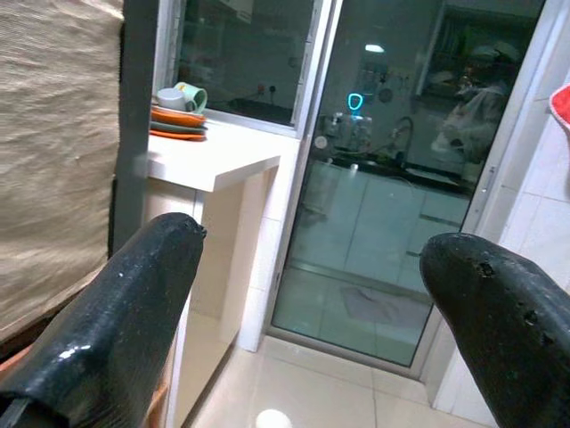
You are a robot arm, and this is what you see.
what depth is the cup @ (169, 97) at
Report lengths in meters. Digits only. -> 0.986
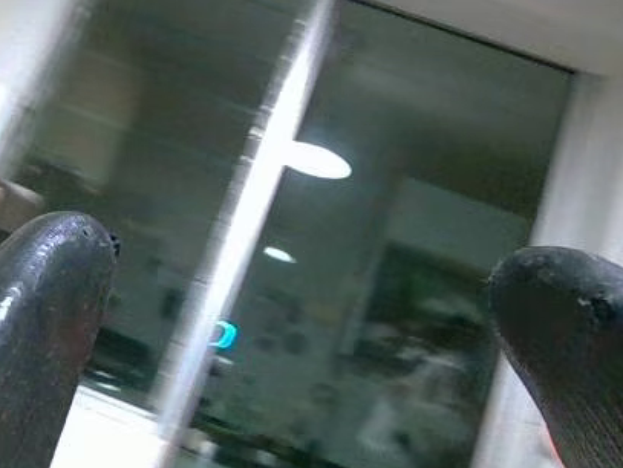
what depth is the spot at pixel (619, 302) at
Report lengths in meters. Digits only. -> 0.075
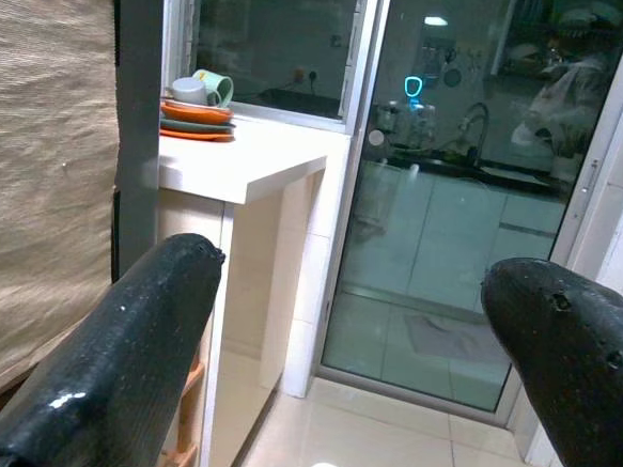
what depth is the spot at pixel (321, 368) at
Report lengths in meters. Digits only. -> 1.377
